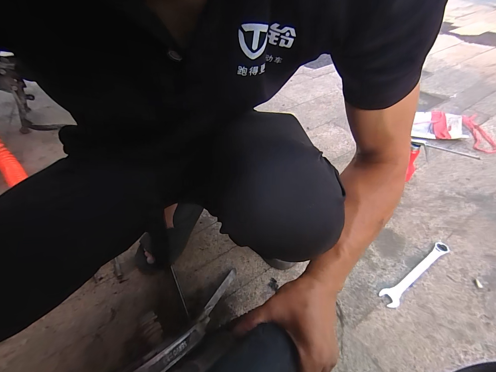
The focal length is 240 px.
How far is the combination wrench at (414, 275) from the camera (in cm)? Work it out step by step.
Edges: (447, 245), (386, 306)
Real span across the line of sight ≈ 21.0 cm
Apparent span = √((447 - 386)² + (306 - 245)²) = 86 px
Distance from the camera = focal length · real span / apparent span = 240 · 21.0 / 86 = 58.6 cm
